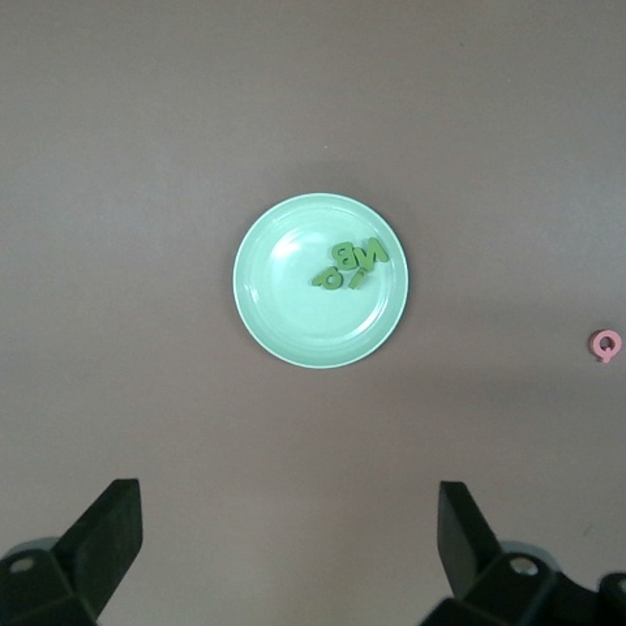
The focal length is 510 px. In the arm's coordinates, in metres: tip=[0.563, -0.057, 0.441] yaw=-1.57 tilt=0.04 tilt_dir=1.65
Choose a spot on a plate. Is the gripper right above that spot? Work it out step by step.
Plate: pixel (309, 325)
Going straight down, the gripper lands at: (327, 337)
Gap right in the picture ≈ -0.021 m
Gap up in the picture ≈ 0.014 m
Picture right, in the arm's axes = (cos(yaw), sin(yaw)) = (cos(-1.57), sin(-1.57)) = (0.001, -1.000)
Picture up, in the arm's axes = (-sin(yaw), cos(yaw)) = (1.000, 0.001)
Move = gap right × picture right + gap up × picture up = -0.021 × (0.001, -1.000) + 0.014 × (1.000, 0.001) = (0.014, 0.021) m
Goal = tip + move = (0.563, -0.057) + (0.014, 0.021) = (0.577, -0.036) m
Length of the move = √(0.014² + 0.021²) = 0.025 m
Lined up (within 0.02 m)? 0.025 ≥ 0.02, so no
